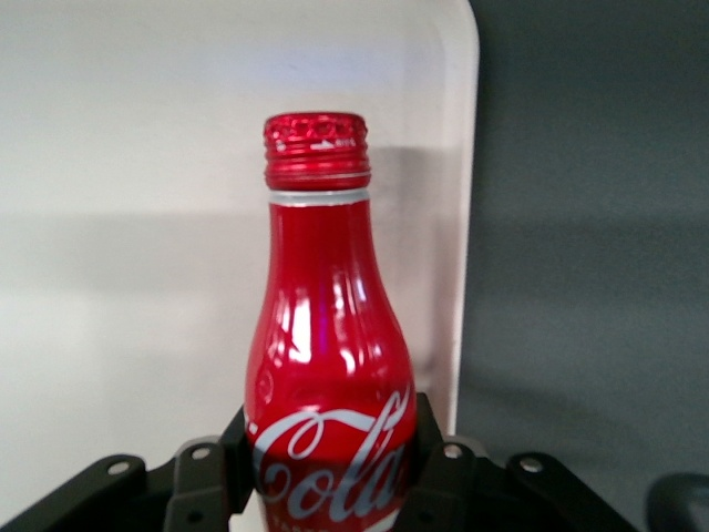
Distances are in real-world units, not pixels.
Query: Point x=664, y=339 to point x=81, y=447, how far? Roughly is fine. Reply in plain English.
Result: From point x=664, y=339 to point x=81, y=447 it is 26 cm.
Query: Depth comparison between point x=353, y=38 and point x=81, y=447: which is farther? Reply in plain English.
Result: Of point x=353, y=38 and point x=81, y=447, the camera is farther from point x=81, y=447.
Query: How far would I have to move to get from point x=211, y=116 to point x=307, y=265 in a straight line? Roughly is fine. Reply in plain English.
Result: Taking depth into account, point x=211, y=116 and point x=307, y=265 are 10 cm apart.
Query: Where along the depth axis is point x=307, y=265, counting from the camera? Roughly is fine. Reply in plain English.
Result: In camera coordinates, point x=307, y=265 has a depth of 10 cm.
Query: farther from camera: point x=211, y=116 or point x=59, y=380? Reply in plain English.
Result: Seen from the camera, of point x=211, y=116 and point x=59, y=380 the further one is point x=59, y=380.
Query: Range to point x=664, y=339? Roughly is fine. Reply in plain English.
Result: From the look of it, point x=664, y=339 is 17 cm from the camera.
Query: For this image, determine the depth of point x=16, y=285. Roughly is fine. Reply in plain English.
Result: In this image, the depth of point x=16, y=285 is roughly 19 cm.
